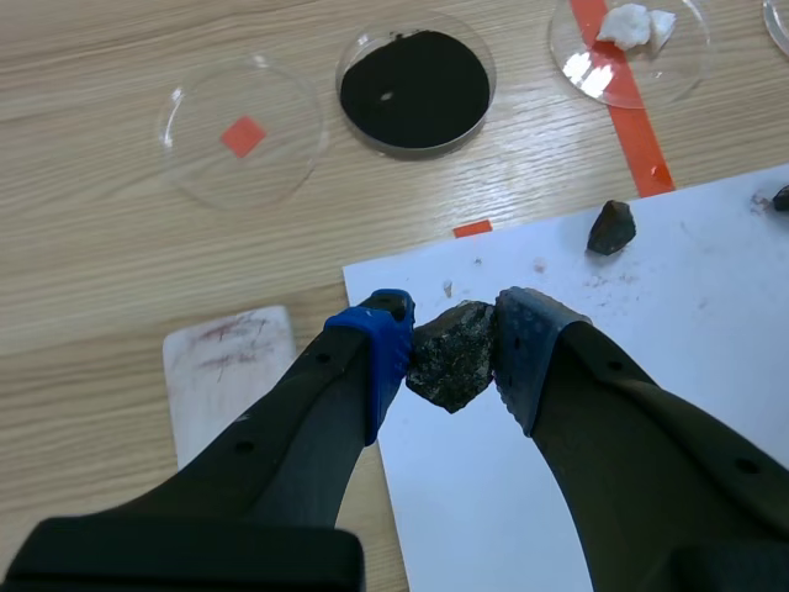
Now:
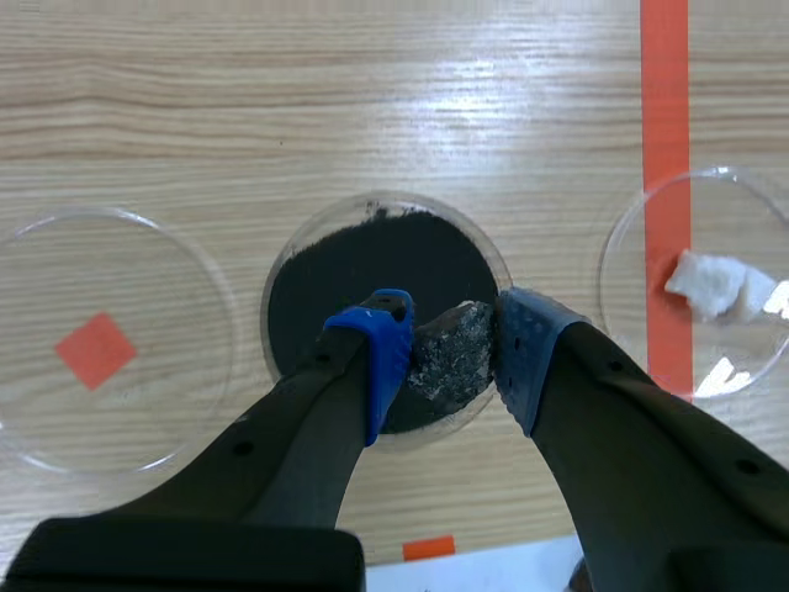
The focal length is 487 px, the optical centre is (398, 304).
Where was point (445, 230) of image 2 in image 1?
[443, 39]
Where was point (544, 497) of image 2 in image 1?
[550, 185]
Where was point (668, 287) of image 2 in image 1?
[599, 38]
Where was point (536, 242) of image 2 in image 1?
[501, 35]
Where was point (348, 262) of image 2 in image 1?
[383, 64]
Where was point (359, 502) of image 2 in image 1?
[417, 202]
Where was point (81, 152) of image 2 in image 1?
[226, 39]
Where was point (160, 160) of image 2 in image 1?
[268, 35]
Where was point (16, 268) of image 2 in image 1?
[196, 101]
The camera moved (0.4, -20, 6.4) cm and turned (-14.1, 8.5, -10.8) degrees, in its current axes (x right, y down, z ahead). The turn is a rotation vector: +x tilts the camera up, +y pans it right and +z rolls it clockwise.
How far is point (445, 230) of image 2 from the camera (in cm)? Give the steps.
Same point in image 1: (443, 39)
Lens distortion: small
Without the rotation = (443, 39) rotated by (14.1, -8.5, 10.8) degrees = (442, -130)
Disparity in y = -130 − 230 = -360 px
Pixels from centre = -130 − 304 = -434 px
Depth = (focal length × move down − pixels from centre × move ahead) ÷ disparity = (487 × (-20) − (-434) × 6.4) ÷ (-360) = (-9740 − (-2777.6)) ÷ (-360) = -6962.4 ÷ (-360) = 19.3 cm
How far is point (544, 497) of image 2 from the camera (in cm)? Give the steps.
Same point in image 1: (550, 185)
Lens distortion: small
Without the rotation = (550, 185) rotated by (14.1, -8.5, 10.8) degrees = (515, 82)
Disparity in y = 82 − 497 = -415 px
Pixels from centre = 82 − 304 = -222 px
Depth = (focal length × move down − pixels from centre × move ahead) ÷ disparity = (487 × (-20) − (-222) × 6.4) ÷ (-415) = (-9740 − (-1420.8)) ÷ (-415) = -8319.2 ÷ (-415) = 20.0 cm
